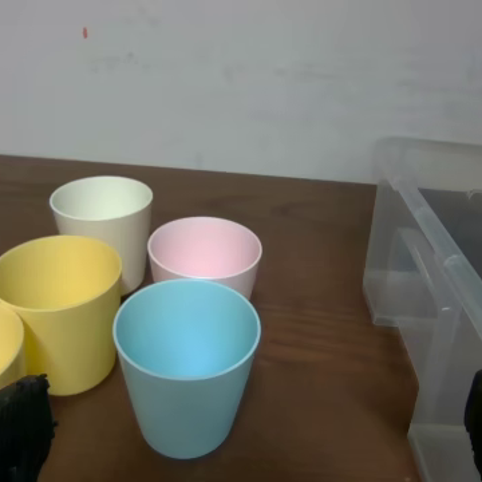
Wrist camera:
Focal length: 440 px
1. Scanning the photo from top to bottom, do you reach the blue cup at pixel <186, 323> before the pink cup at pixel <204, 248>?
no
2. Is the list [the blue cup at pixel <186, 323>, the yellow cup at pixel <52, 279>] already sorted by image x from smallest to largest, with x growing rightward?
no
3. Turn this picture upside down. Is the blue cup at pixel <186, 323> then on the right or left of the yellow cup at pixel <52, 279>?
left
